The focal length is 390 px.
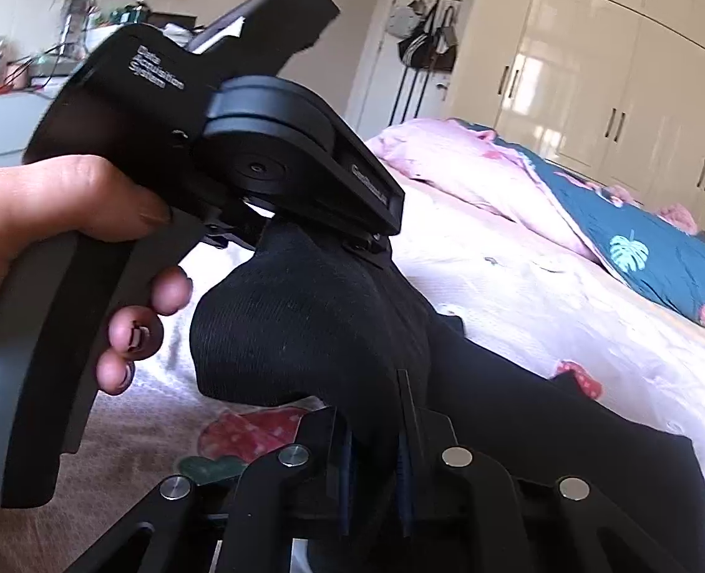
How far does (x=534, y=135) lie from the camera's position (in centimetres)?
225.8

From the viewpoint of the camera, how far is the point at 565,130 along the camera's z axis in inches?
84.55

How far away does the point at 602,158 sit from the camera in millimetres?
2093

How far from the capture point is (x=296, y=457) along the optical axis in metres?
0.078

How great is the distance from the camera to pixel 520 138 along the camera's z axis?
2.314m

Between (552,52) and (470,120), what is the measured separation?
79.6 centimetres

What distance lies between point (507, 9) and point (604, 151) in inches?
47.40

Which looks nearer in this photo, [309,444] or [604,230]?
[309,444]

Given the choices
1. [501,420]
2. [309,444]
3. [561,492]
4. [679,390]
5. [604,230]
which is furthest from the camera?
[604,230]

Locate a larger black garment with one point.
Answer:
[578, 451]

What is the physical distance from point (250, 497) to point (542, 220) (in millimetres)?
1119

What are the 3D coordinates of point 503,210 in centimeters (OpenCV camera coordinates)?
(45.0, -23.0, 106.6)

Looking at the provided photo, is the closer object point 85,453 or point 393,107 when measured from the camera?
point 85,453

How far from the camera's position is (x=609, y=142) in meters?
2.027

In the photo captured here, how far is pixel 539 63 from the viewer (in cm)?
205.0

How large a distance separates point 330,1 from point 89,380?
0.164 metres

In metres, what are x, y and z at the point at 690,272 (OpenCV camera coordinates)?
(0.878, -0.037, 0.710)

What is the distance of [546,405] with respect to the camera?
0.255 metres
